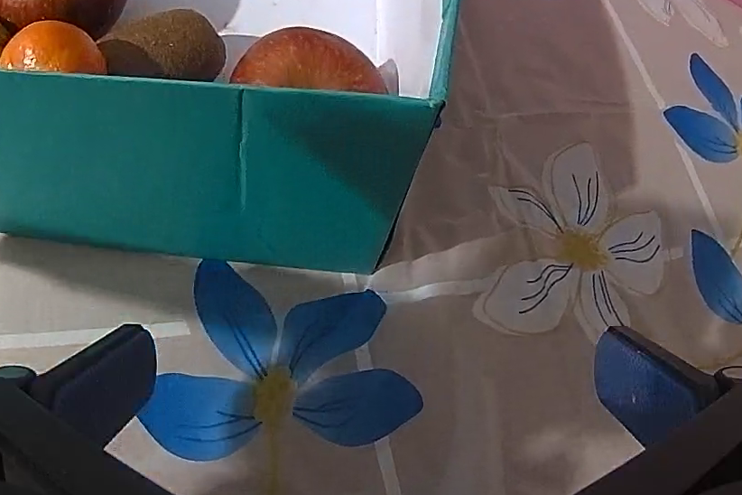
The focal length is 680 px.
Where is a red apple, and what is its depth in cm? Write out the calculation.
Location: (301, 59)
Endpoints: (244, 54), (371, 62)
Size in pixels = sqrt((371 - 244)^2 + (62 - 54)^2) = 127 px
Actual size ≈ 4.9 cm
Depth = focal length * actual size / size in pixels = 680 * 4.9 / 127 = 26.2 cm
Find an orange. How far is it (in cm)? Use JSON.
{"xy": [55, 47], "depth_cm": 22.0}
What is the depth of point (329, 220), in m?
0.226
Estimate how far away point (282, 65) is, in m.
0.241
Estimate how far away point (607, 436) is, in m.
0.242
